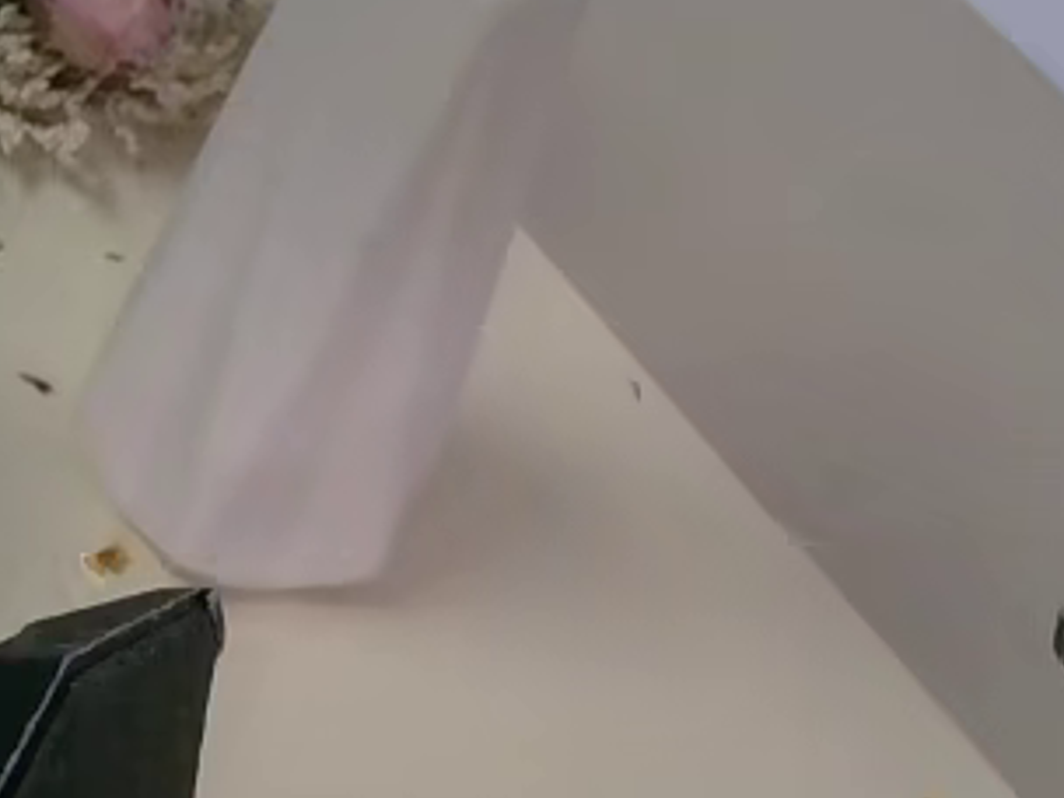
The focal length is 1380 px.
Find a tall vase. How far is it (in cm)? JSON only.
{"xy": [292, 348], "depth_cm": 25.6}
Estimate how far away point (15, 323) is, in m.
0.33
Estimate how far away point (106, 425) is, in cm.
29.2
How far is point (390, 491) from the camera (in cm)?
29.4
